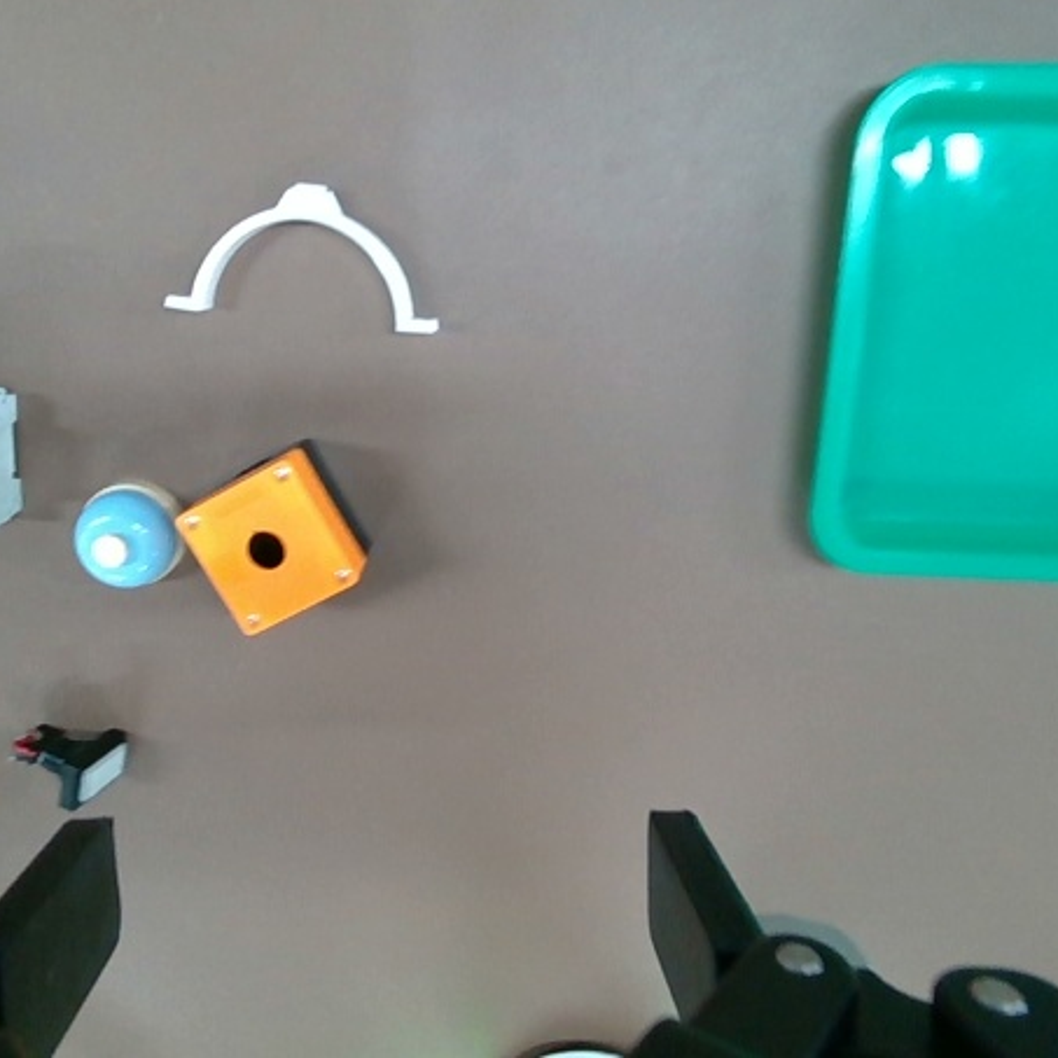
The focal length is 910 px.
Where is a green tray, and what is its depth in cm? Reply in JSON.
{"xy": [1005, 414], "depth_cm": 49.8}
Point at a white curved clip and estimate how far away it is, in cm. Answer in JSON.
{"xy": [309, 204], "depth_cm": 48.5}
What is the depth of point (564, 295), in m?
0.501
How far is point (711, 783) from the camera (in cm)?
57.3
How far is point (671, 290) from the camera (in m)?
0.496
